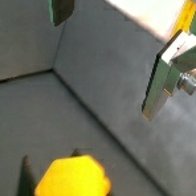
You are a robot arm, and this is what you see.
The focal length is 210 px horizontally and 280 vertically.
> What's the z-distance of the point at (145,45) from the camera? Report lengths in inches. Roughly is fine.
It's 19 inches away.
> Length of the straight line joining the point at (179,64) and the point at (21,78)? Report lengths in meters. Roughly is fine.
Approximately 0.41 meters.
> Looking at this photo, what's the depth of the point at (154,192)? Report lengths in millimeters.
I'd estimate 377 millimeters.
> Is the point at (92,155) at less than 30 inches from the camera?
yes
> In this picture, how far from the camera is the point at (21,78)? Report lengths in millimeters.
Roughly 455 millimeters from the viewpoint.
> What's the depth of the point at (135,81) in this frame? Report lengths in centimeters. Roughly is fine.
About 46 centimeters from the camera.
